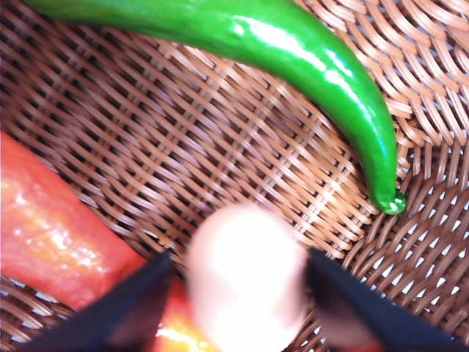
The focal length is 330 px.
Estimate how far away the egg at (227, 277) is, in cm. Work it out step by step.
True size: about 3.9 cm
Opposite edges: (187, 277), (303, 277)
Size in the image = 303 - 187 = 116 px
Depth = focal length * true size / size in the image = 330 * 3.9 / 116 = 11.1 cm
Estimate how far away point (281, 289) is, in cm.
10.8
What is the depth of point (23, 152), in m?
0.114
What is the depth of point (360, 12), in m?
0.110
